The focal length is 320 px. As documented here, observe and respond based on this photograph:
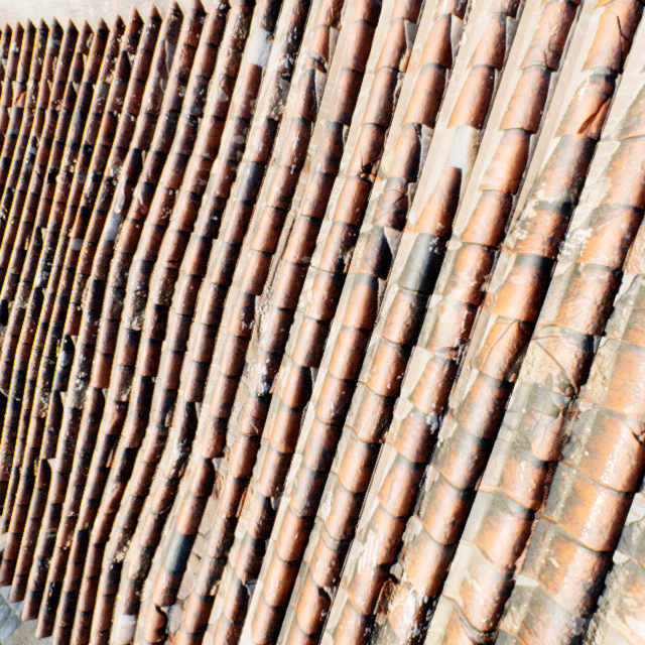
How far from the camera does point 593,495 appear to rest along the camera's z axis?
1.03 meters

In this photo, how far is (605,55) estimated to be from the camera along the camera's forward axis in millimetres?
1060

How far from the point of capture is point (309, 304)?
1.49 metres

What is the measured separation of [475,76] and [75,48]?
2929mm

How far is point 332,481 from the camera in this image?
1.43 metres

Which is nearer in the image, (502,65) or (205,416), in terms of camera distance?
(502,65)

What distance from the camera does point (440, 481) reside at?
4.09 ft

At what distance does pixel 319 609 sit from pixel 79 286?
2.34 m

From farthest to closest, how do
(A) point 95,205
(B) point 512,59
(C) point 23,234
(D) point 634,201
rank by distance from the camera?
(C) point 23,234 → (A) point 95,205 → (B) point 512,59 → (D) point 634,201

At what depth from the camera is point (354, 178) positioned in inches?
55.2

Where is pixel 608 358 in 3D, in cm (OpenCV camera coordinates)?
(94, 12, 106)

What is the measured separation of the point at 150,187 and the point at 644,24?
7.52ft

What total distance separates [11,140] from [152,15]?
1665 mm

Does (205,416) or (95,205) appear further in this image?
(95,205)

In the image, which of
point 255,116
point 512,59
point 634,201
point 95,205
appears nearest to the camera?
point 634,201

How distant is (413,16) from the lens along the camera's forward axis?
133 cm

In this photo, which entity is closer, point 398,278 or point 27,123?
point 398,278

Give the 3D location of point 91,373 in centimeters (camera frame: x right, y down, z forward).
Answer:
(-154, 34, 215)

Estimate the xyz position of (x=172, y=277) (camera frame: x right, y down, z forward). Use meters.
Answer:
(-0.86, -0.26, 1.86)

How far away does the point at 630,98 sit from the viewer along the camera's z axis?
3.51 ft

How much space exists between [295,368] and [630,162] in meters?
1.39

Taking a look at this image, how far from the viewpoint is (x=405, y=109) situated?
136 cm

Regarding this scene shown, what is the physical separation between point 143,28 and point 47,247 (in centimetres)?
163
